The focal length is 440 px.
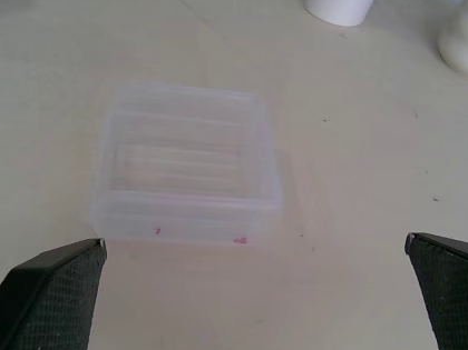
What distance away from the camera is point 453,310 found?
8.2 cm

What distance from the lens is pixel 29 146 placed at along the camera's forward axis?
27.8 centimetres

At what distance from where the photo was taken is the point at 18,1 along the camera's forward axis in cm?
40.0

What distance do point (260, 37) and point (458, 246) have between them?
1.267 ft

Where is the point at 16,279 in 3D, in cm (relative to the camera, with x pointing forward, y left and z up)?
(7.0, 3.6, -1.7)

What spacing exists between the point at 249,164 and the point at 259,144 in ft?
0.055

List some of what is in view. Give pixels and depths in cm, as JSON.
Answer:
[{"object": "box", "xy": [185, 164], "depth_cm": 29.5}]

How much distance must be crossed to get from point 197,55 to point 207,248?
0.211 metres

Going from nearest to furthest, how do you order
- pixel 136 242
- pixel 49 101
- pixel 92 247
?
pixel 92 247 < pixel 136 242 < pixel 49 101

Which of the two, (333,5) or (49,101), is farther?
(333,5)

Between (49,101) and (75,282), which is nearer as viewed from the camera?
(75,282)

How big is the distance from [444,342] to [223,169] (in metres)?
0.220

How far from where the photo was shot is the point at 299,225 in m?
0.270

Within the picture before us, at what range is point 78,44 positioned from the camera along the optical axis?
0.372m

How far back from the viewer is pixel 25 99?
0.310 metres

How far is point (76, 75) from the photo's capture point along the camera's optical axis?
13.44 inches

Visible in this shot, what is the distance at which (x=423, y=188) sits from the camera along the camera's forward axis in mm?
320

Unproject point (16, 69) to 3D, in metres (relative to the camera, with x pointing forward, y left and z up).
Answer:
(0.332, 0.163, 0.079)
